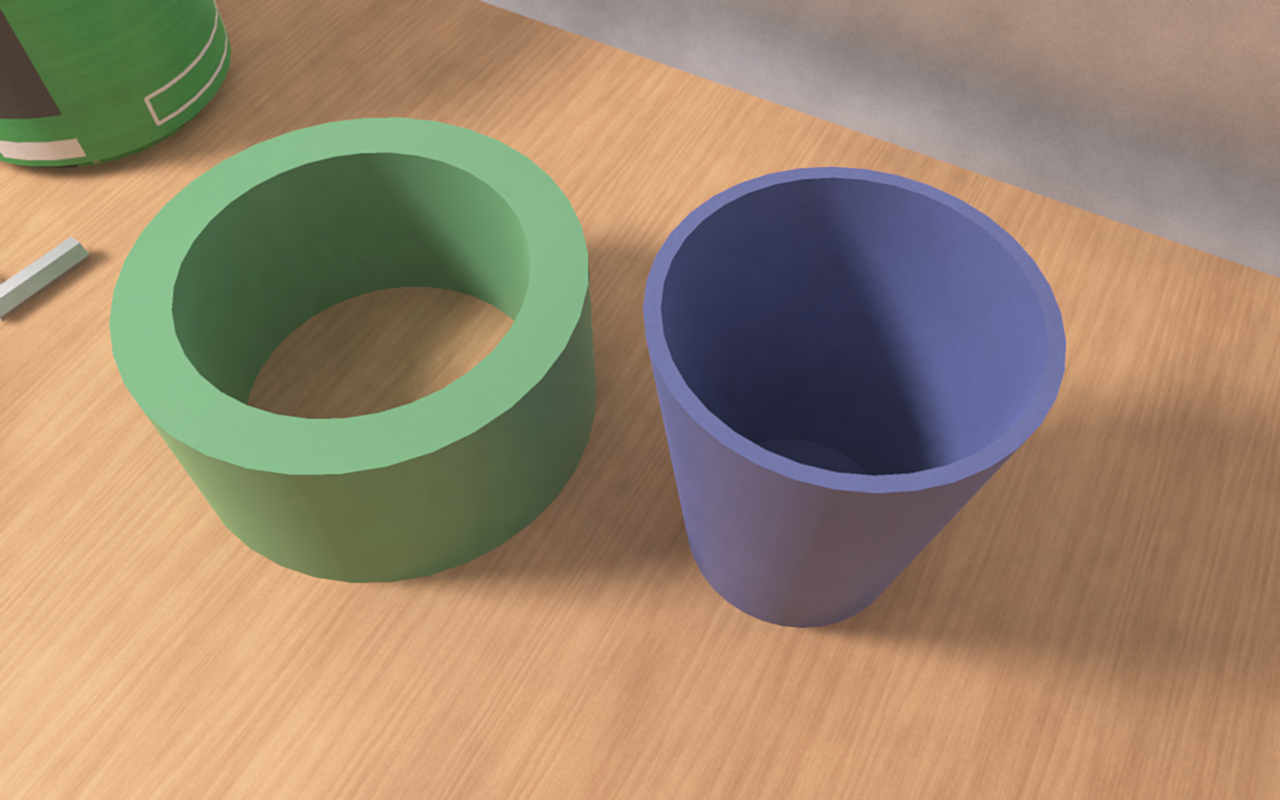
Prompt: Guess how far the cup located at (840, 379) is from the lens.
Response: 22.8 centimetres

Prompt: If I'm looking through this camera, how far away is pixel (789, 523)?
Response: 16.9 centimetres

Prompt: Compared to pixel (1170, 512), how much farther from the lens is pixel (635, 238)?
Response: 5.0 centimetres

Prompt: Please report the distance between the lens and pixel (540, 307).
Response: 21.3 centimetres

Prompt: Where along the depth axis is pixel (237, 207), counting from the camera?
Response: 23.2 centimetres

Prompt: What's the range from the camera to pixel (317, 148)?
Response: 24.0 centimetres

